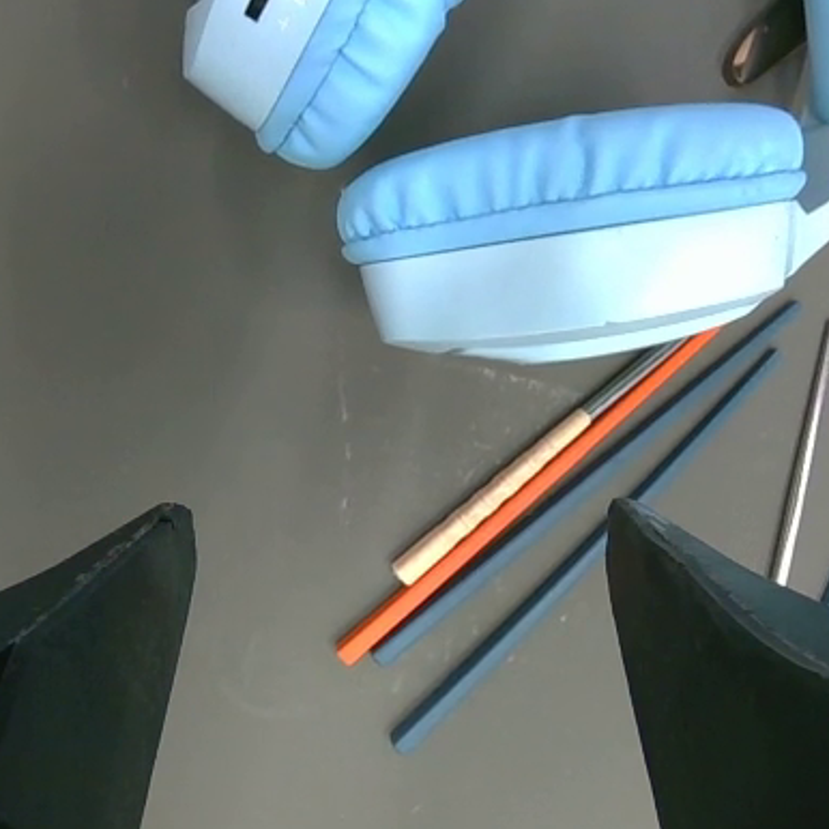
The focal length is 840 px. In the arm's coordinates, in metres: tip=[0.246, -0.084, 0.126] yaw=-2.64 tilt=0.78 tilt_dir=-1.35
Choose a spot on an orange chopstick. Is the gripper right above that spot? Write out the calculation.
Orange chopstick: at (406, 600)
Spot straight below the gripper: (304, 433)
Error right in the image: about 0.031 m
Error up in the image: about -0.056 m
Image right, in the arm's axes = (cos(yaw), sin(yaw)) = (cos(-2.64), sin(-2.64)) = (-0.877, -0.481)
Image up, in the arm's axes = (-sin(yaw), cos(yaw)) = (0.481, -0.877)
Move = error right * image right + error up * image up = 0.031 * (-0.877, -0.481) + (-0.056) * (0.481, -0.877) = (-0.054, 0.034) m
Target = tip + move = (0.246, -0.084) + (-0.054, 0.034) = (0.192, -0.050) m
Distance to move = sqrt((-0.054)^2 + 0.034^2) = 0.064 m
Lined up (within 0.02 m)? 0.064 >= 0.02, so no
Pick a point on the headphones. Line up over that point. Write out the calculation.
Headphones: at (611, 230)
Spot straight below the gripper: (304, 433)
Error right in the image: about 0.051 m
Error up in the image: about 0.053 m
Image right, in the arm's axes = (cos(yaw), sin(yaw)) = (cos(-2.64), sin(-2.64)) = (-0.877, -0.481)
Image up, in the arm's axes = (-sin(yaw), cos(yaw)) = (0.481, -0.877)
Move = error right * image right + error up * image up = 0.051 * (-0.877, -0.481) + 0.053 * (0.481, -0.877) = (-0.019, -0.071) m
Target = tip + move = (0.246, -0.084) + (-0.019, -0.071) = (0.227, -0.155) m
Distance to move = sqrt((-0.019)^2 + (-0.071)^2) = 0.073 m
Lined up before the move (within 0.02 m)? 0.073 >= 0.02, so no
